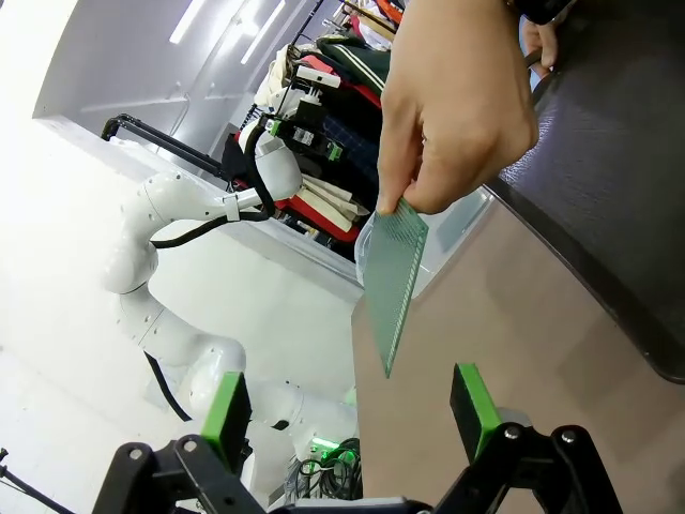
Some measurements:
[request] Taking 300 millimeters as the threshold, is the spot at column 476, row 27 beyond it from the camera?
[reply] No
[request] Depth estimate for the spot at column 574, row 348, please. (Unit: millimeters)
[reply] That's 311 millimeters.
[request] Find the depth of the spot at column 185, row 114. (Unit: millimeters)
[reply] The depth is 3842 millimeters.
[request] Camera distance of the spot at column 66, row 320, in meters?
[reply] 2.051 meters, roughly.
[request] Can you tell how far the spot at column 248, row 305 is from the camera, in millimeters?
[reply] That's 1949 millimeters.
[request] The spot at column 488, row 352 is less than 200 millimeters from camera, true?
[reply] No
